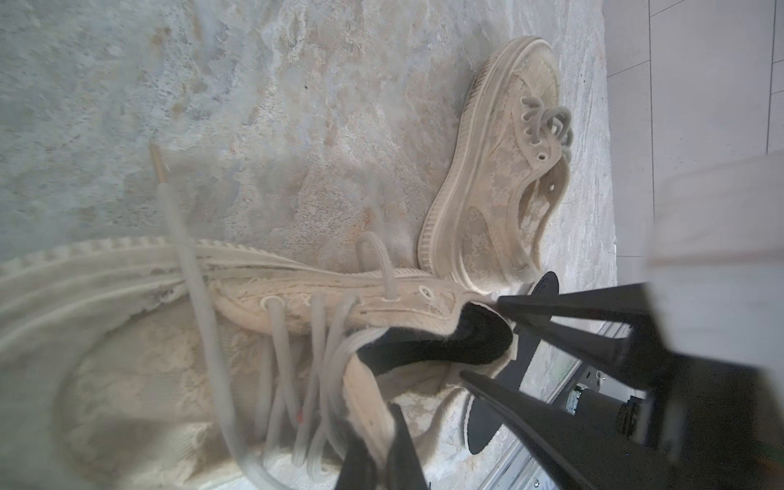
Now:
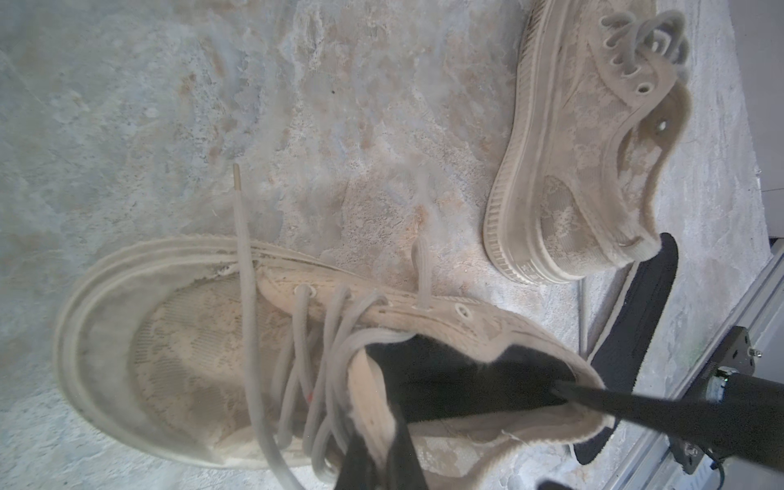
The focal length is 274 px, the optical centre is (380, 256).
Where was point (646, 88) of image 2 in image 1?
[543, 157]
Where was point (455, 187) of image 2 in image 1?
[400, 198]
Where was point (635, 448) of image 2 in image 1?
[512, 446]
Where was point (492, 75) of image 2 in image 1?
[442, 114]
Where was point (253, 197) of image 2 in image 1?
[211, 162]
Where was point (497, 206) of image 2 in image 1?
[432, 221]
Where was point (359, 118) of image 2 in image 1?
[326, 117]
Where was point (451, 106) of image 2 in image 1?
[407, 130]
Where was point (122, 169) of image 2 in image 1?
[68, 97]
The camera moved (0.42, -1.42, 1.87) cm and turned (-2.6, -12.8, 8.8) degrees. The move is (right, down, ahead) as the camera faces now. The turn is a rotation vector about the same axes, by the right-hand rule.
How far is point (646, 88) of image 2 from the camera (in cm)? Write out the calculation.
Match in image 1: (543, 157)
Lens distortion: small, but non-square pixels can throw off triangulation
Depth by eye ≈ 16.5 cm
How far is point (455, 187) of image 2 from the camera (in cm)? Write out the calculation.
Match in image 1: (400, 198)
Lens distortion: small
With the camera's turn undone = (400, 198) rotated by (2.6, 12.8, -8.8) degrees = (453, 175)
Shift in y = 175 − 187 = -12 px
Pixels from centre = 175 − 256 = -81 px
Depth = (focal length × move down − pixels from centre × move ahead) / shift = (274 × (-1.42) − (-81) × 1.87) / (-12) = (-389.08 − (-151.47)) / (-12) = -237.61 / (-12) = 19.8 cm
